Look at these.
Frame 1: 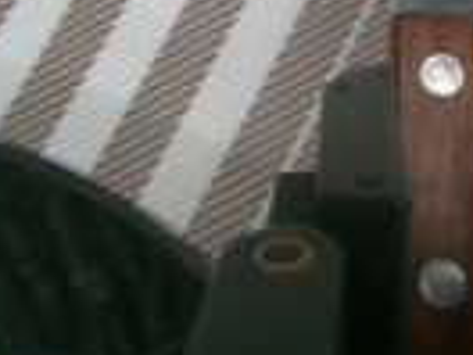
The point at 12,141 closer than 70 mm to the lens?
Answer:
No.
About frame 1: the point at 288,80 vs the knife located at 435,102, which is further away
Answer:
The point at 288,80.
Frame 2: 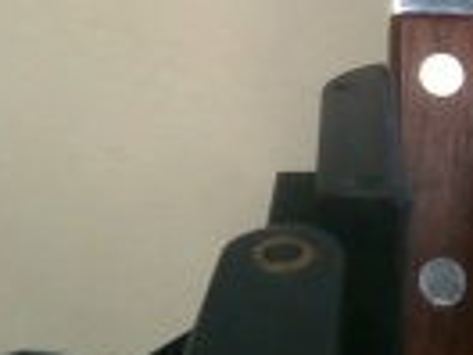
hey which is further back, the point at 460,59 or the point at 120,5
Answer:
The point at 120,5.
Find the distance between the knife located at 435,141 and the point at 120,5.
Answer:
128 mm.
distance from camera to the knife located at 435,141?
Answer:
92 mm.
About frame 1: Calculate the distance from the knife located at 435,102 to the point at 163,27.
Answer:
84 mm.
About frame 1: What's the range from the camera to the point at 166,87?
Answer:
160 mm.
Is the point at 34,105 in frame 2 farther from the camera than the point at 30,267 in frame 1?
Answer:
Yes.
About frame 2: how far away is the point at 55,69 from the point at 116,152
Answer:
28 mm.
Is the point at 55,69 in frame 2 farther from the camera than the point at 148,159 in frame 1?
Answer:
Yes.
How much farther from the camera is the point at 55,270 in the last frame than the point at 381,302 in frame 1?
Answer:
113 mm.
